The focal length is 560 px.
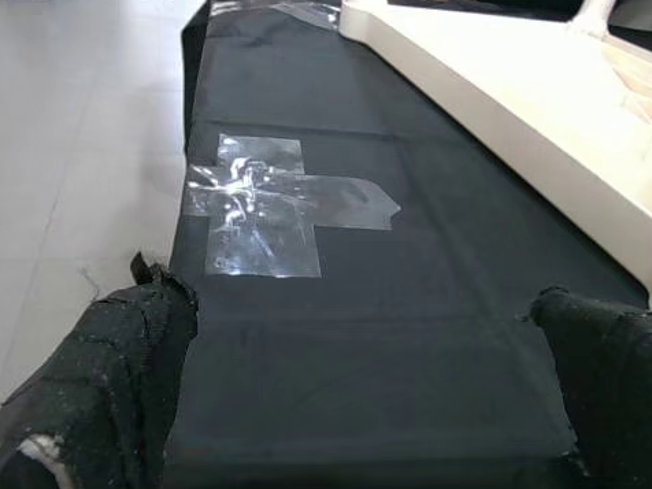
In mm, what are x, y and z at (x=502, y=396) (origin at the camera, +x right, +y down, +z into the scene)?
(71, 62, 224)

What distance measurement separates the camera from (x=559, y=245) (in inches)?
13.21

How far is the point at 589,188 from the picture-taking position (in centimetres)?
34.6

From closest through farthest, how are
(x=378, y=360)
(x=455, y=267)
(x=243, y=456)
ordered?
1. (x=243, y=456)
2. (x=378, y=360)
3. (x=455, y=267)

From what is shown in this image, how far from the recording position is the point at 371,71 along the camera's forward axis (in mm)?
547

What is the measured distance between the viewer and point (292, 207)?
31.8 cm

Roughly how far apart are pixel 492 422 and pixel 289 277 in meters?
0.110

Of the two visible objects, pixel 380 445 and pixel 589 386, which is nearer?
pixel 589 386

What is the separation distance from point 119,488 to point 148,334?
2.0 centimetres

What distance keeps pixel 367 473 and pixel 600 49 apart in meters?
0.648

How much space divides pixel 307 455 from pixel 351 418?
0.077 feet

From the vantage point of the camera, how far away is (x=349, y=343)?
0.773ft

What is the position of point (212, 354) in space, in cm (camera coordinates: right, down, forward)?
(-4.4, 4.3, 21.7)

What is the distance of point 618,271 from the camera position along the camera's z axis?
0.322 metres

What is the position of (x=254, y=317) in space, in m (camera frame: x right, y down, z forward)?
(-0.031, 0.031, 0.239)

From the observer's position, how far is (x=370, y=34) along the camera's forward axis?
0.615 metres

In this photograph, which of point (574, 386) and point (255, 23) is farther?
point (255, 23)

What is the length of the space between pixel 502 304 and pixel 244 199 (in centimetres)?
15.1

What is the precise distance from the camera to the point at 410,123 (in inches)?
17.89

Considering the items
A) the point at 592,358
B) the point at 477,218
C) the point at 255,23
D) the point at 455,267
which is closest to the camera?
the point at 592,358

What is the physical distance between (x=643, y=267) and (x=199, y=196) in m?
0.254

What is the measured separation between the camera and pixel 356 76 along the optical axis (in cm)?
52.8

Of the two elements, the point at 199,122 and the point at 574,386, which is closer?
the point at 574,386
